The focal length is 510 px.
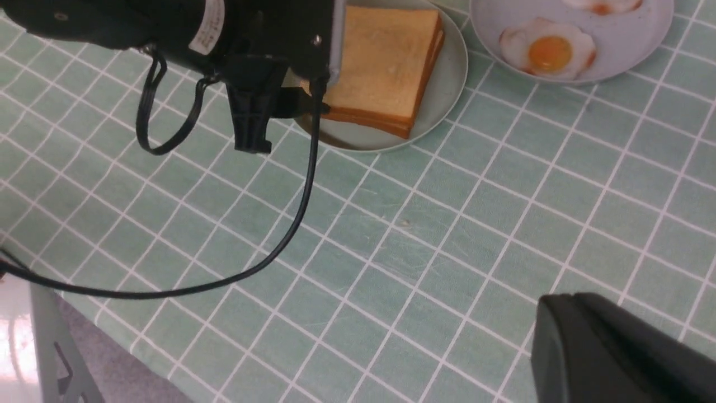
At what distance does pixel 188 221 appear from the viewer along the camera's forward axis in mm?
500

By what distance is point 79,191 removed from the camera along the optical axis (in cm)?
53.6

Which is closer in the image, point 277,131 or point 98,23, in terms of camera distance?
point 98,23

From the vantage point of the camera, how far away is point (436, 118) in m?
0.491

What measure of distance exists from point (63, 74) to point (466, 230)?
1.675 feet

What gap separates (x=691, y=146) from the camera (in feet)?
1.458

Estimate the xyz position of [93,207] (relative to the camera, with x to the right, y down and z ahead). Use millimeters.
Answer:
(-283, -3, 525)

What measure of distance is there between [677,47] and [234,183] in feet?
1.467

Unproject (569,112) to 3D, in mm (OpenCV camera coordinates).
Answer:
(188, -92, 476)

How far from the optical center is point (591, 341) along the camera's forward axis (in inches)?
3.61

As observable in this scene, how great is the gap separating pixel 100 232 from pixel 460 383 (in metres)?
0.377

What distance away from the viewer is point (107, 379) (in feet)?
4.130

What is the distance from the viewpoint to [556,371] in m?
0.088

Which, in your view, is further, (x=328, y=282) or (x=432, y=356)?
(x=328, y=282)

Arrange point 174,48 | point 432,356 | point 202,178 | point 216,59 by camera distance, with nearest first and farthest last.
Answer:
1. point 174,48
2. point 216,59
3. point 432,356
4. point 202,178

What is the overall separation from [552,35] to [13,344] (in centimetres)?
60.4

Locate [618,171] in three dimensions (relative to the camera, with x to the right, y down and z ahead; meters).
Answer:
(0.219, -0.034, 0.446)

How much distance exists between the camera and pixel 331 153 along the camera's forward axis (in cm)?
50.2

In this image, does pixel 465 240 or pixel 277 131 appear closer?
pixel 465 240

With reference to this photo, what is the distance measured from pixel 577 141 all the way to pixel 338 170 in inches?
8.78

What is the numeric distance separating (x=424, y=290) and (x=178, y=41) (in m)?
0.268

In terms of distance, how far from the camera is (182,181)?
519 mm

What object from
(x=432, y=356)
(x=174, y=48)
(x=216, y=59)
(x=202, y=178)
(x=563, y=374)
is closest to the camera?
(x=563, y=374)
